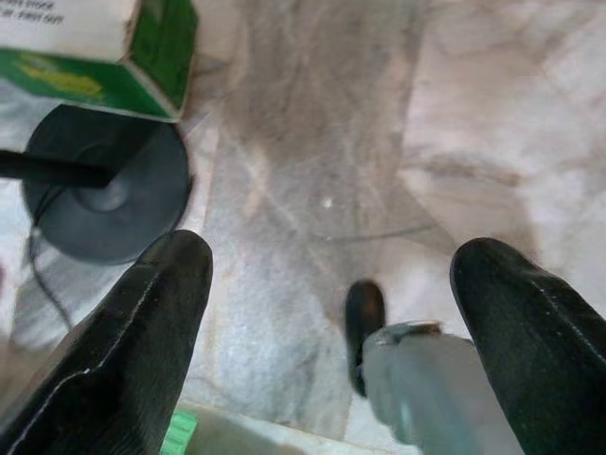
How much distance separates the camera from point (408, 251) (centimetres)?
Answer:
65.5 centimetres
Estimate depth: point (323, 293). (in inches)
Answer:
25.9 inches
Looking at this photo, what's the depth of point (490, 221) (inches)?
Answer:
25.8 inches
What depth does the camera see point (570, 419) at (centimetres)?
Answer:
6.2 centimetres
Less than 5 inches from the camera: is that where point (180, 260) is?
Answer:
Yes
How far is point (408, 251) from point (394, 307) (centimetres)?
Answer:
9.8 centimetres
